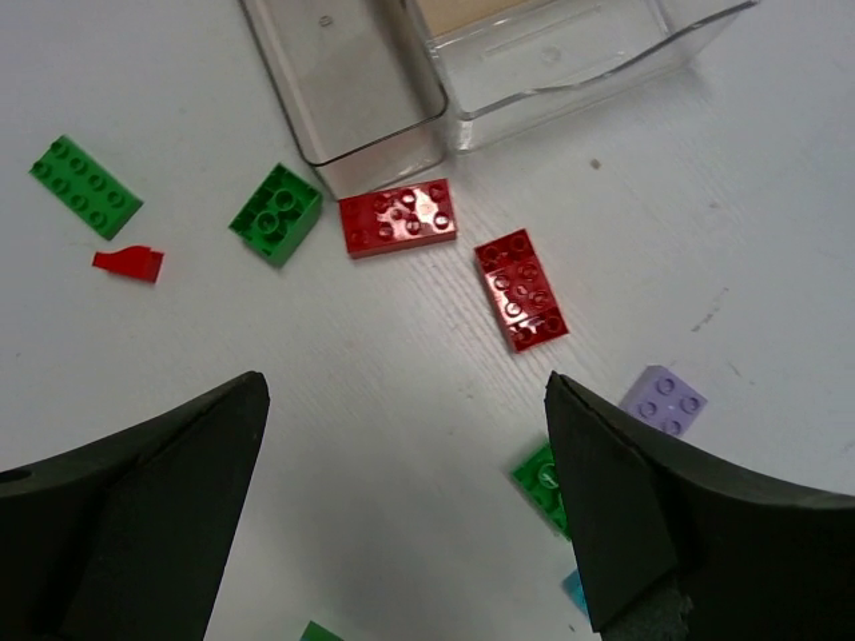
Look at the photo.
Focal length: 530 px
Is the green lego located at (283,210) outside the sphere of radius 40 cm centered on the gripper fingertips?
No
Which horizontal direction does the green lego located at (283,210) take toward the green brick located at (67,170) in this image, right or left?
left
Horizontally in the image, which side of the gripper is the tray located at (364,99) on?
left
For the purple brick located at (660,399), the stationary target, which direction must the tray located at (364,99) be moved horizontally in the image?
right
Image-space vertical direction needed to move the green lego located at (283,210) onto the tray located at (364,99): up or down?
up
